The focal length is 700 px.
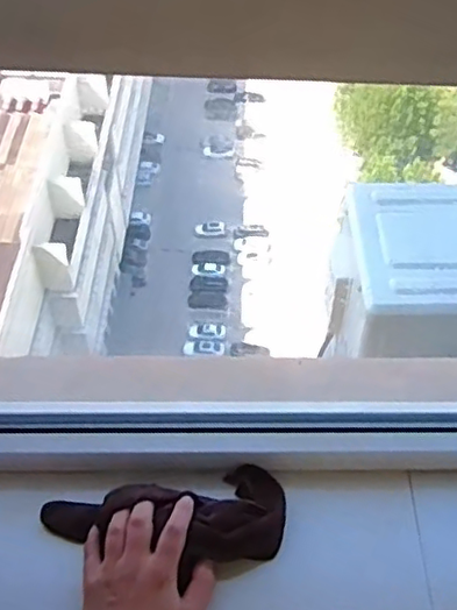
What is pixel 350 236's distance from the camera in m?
0.975

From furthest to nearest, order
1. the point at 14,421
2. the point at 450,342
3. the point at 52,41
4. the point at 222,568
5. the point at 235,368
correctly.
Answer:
1. the point at 450,342
2. the point at 235,368
3. the point at 14,421
4. the point at 222,568
5. the point at 52,41

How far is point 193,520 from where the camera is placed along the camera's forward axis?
612 mm

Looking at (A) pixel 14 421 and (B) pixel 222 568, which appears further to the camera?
(A) pixel 14 421

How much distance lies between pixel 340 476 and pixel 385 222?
412 millimetres

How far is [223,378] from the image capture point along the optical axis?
2.665ft

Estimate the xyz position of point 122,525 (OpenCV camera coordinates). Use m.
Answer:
(-0.087, 0.184, 0.598)

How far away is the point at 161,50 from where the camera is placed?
359 millimetres

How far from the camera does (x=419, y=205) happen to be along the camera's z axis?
1.019 metres

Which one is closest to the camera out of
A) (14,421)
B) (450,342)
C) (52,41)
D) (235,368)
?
(52,41)

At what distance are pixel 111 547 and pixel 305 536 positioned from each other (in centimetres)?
23.2

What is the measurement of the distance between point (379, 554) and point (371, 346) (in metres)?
0.291

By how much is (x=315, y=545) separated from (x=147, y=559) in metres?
0.223

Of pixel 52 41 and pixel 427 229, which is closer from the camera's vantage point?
pixel 52 41

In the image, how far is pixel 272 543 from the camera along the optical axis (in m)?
0.628

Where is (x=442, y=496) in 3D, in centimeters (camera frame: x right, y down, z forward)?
(22.7, 20.2, 72.8)

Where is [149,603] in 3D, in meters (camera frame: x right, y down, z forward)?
(-0.062, 0.238, 0.569)

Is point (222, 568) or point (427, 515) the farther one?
point (427, 515)

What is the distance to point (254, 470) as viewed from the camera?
68.2 cm

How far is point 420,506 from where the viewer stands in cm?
73.5

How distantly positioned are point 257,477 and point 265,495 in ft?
0.086

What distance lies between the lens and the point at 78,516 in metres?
0.638

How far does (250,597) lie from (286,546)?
0.063 meters
